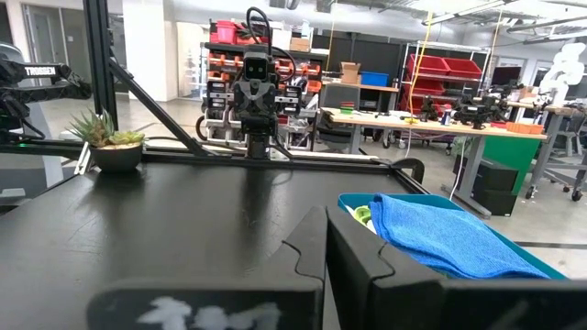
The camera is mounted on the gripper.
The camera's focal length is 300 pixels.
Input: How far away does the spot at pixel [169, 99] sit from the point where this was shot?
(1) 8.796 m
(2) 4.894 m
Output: (2)
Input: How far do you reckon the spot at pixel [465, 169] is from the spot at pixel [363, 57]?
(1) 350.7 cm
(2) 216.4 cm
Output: (2)
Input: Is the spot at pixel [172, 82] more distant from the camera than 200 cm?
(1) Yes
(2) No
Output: (1)
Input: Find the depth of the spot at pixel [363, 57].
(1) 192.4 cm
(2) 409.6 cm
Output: (2)
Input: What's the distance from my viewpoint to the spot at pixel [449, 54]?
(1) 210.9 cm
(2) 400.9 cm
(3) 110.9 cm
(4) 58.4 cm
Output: (2)
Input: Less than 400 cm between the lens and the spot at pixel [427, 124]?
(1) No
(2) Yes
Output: (2)
